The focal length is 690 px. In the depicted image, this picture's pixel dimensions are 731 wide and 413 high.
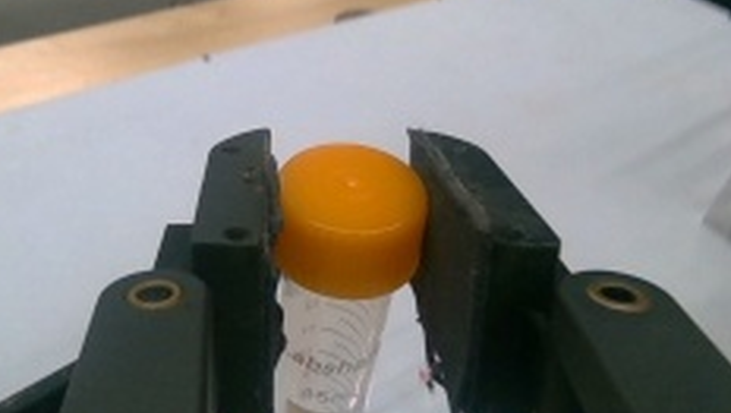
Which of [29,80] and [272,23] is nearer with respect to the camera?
[29,80]

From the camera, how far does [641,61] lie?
487 mm

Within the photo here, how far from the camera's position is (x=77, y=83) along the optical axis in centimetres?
40.1

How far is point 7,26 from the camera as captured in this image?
166.2 centimetres

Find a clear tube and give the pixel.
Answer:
[351, 215]

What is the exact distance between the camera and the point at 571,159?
38.8 cm

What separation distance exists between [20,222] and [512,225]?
0.861 feet

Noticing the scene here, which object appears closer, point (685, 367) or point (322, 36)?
point (685, 367)

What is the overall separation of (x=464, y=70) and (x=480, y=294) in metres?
0.38

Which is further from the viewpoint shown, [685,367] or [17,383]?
[17,383]

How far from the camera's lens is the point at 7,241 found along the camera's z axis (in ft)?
0.90

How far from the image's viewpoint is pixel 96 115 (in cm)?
35.0

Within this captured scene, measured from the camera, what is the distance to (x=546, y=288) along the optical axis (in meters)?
0.08

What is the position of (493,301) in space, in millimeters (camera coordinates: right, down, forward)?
(14, 11, 82)

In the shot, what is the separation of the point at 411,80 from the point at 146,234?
0.664ft

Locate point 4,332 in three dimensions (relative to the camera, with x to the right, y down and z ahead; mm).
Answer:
(-136, 48, 243)

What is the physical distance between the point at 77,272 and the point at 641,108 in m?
0.34

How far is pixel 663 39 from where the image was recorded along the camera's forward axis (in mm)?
518
